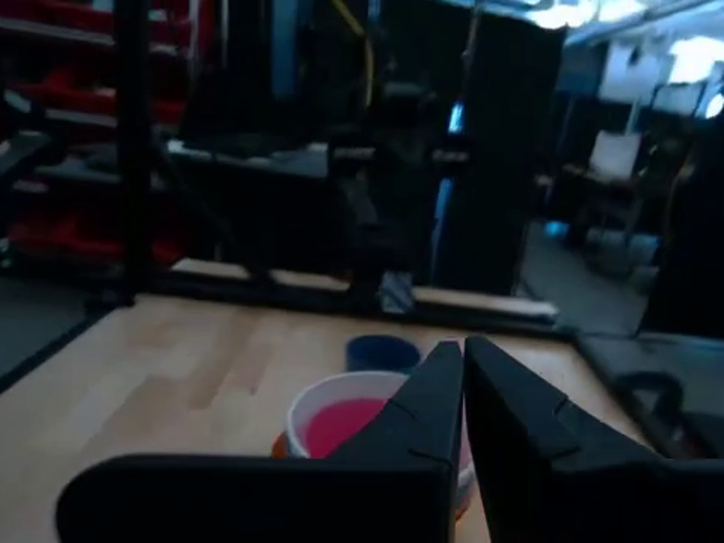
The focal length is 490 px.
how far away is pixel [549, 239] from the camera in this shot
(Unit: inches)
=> 198.7 inches
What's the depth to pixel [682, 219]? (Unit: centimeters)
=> 298.7 centimeters
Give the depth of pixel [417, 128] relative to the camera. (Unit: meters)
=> 0.624 meters
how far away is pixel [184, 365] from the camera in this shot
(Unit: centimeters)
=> 62.8 centimeters
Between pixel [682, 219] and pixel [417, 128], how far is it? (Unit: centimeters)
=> 311.7 centimeters
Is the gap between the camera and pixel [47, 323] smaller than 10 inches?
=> no
